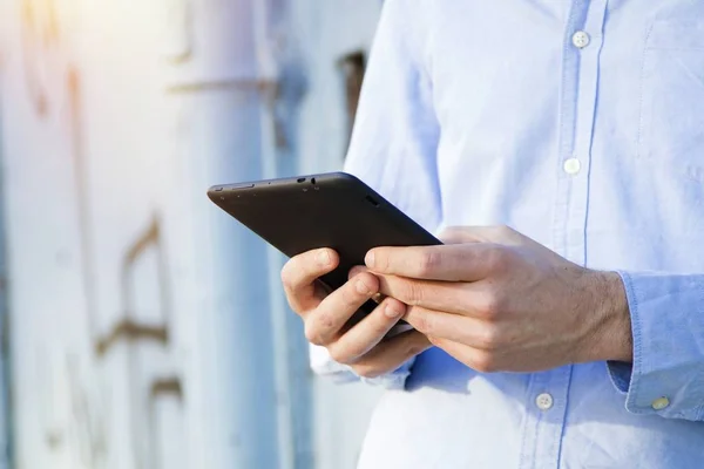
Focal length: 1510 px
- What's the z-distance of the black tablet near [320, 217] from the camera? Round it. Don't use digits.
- forty-one inches
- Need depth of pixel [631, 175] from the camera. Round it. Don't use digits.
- forty-three inches
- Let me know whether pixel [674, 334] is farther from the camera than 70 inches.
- no
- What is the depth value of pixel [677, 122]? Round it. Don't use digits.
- forty-two inches
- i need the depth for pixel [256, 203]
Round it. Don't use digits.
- forty-one inches
